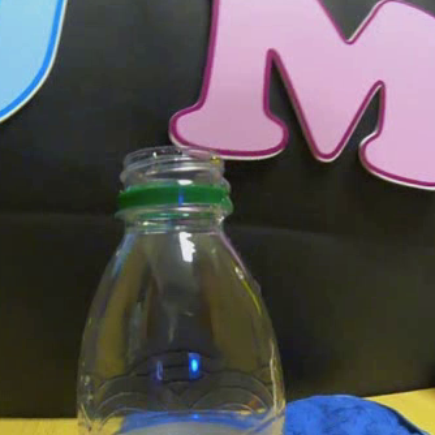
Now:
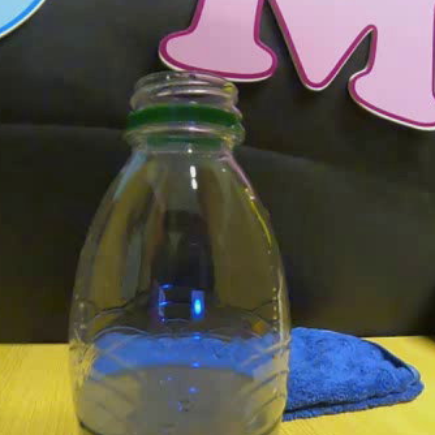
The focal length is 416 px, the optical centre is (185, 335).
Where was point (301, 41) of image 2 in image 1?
[311, 107]
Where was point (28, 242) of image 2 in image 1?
[50, 325]
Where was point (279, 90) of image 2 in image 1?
[290, 165]
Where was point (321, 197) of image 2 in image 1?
[334, 267]
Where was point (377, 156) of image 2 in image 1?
[387, 221]
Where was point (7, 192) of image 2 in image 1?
[27, 277]
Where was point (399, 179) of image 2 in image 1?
[410, 241]
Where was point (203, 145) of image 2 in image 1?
moved
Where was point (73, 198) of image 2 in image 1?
[92, 283]
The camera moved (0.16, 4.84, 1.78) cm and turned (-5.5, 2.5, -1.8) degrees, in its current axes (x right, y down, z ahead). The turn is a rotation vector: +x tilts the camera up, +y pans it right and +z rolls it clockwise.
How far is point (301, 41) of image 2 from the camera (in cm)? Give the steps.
Match in image 1: (311, 107)
Lens distortion: too large to triangulate
Estimated depth ≈ 30.3 cm
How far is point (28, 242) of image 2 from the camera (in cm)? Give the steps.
Match in image 1: (50, 325)
Lens distortion: too large to triangulate
Estimated depth ≈ 38.0 cm
